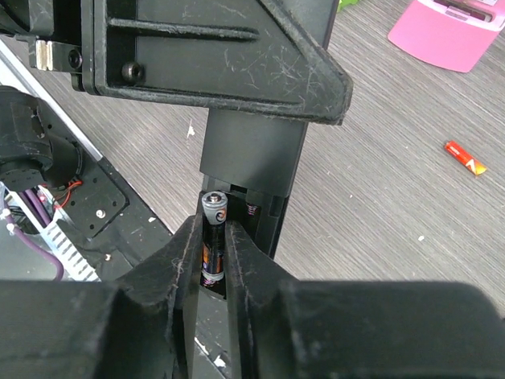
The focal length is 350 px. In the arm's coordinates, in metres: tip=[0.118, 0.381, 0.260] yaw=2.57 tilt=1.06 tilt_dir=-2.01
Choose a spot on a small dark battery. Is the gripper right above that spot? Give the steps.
Small dark battery: pixel (213, 199)
Spot straight below the gripper: (211, 226)
Error right in the picture ≈ 0.003 m
Error up in the picture ≈ 0.009 m
Picture right, in the arm's axes = (cos(yaw), sin(yaw)) = (cos(2.57), sin(2.57)) = (-0.841, 0.541)
Picture up, in the arm's axes = (-sin(yaw), cos(yaw)) = (-0.541, -0.841)
Move = error right · picture right + error up · picture up = 0.003 · (-0.841, 0.541) + 0.009 · (-0.541, -0.841) = (-0.007, -0.006) m
Target = tip + move = (0.118, 0.381) + (-0.007, -0.006) = (0.111, 0.375) m
Distance to move = √((-0.007)² + (-0.006)²) = 0.009 m
Lined up (within 0.02 m)? 0.009 < 0.02, so yes
